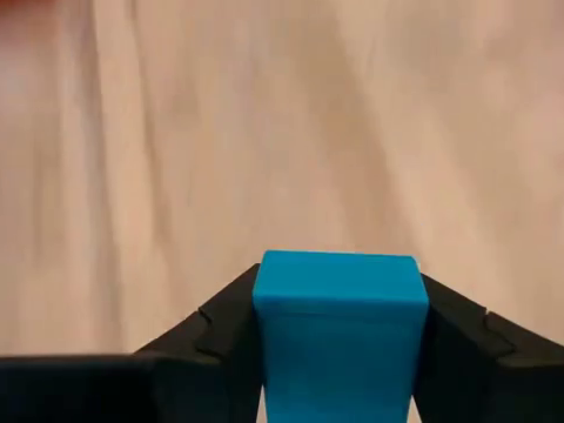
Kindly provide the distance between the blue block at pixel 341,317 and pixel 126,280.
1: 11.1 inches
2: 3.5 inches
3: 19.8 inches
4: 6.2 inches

1

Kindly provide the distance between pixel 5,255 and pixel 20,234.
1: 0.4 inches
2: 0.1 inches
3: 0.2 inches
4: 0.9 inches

4

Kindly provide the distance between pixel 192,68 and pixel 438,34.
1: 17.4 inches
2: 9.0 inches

2

